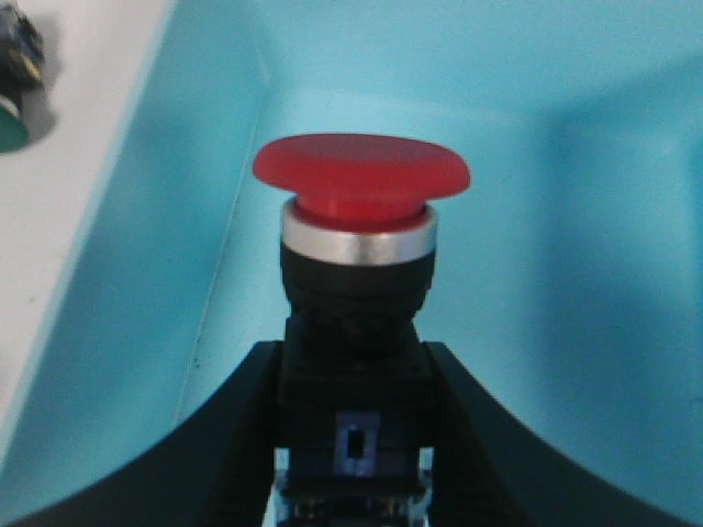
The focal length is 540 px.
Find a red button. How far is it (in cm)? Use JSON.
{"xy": [349, 178], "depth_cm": 9.1}
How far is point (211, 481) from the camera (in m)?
0.065
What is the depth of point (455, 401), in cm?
8.9
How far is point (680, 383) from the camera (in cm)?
23.8
